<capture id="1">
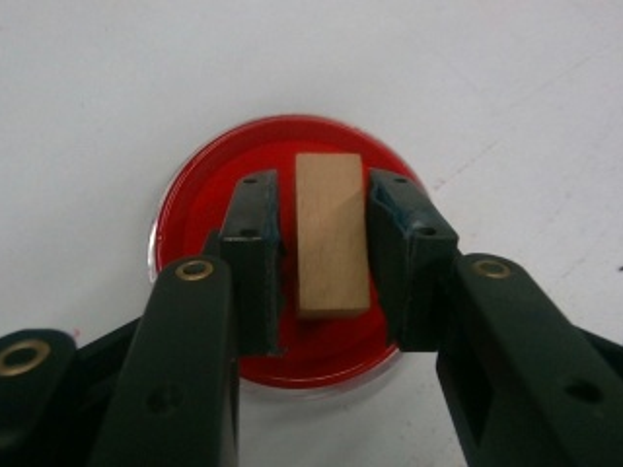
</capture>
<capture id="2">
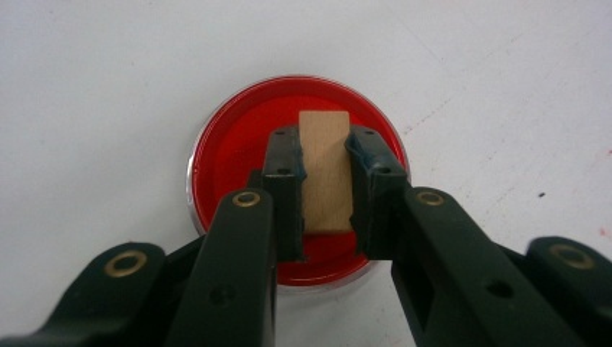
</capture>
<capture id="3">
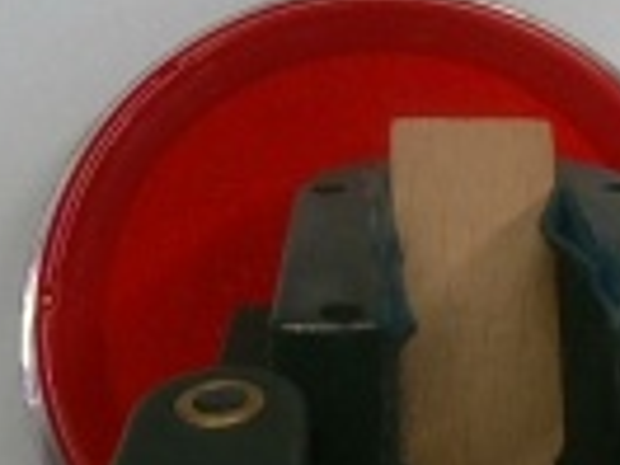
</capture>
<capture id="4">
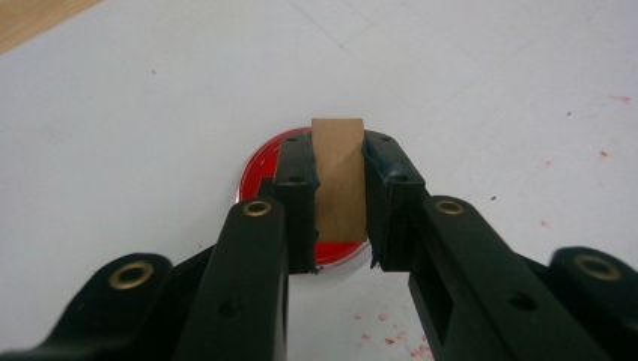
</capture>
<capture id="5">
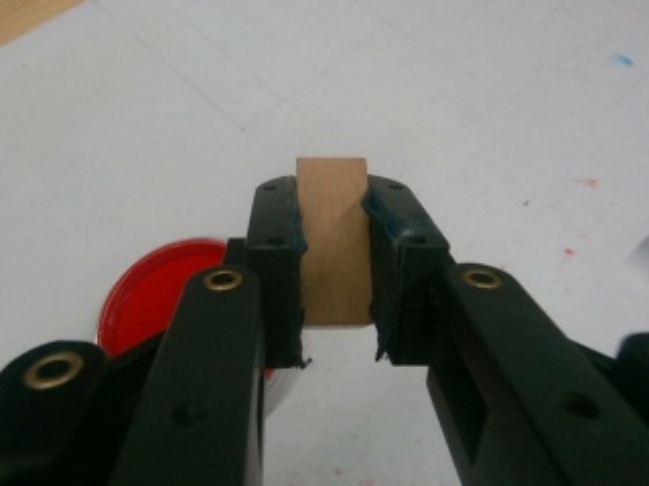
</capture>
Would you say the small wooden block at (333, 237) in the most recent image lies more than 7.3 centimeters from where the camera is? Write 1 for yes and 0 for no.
1
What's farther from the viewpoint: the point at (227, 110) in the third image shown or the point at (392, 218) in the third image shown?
point at (227, 110) in the third image shown
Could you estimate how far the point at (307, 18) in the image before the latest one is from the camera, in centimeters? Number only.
23.3
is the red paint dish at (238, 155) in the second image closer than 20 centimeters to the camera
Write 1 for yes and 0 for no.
1
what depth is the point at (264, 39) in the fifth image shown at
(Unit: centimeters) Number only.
26.5
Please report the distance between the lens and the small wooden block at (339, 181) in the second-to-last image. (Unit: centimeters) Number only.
10.3
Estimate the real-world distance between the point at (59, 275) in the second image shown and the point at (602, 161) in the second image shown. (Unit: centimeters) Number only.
22.3
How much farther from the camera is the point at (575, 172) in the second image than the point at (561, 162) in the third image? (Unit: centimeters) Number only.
2.1
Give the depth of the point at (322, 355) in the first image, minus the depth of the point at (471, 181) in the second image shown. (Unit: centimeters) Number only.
-2.3
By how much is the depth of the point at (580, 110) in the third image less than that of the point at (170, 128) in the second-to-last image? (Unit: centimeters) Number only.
8.6
